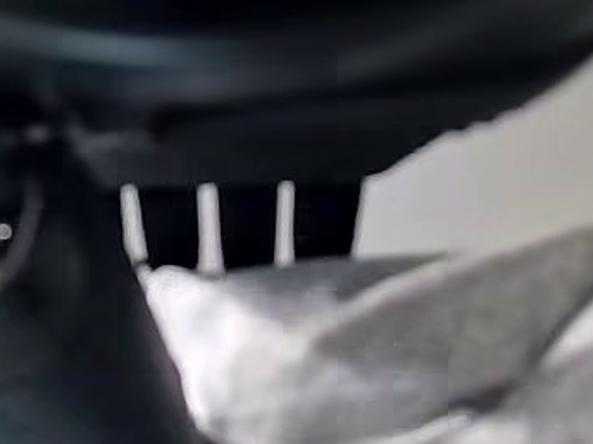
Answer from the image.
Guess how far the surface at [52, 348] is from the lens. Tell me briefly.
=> About 5.2cm.
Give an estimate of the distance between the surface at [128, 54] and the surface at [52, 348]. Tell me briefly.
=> approx 3.1cm
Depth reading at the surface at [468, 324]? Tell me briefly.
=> Around 9.2cm.
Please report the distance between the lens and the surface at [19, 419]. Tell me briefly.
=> Around 5.4cm.
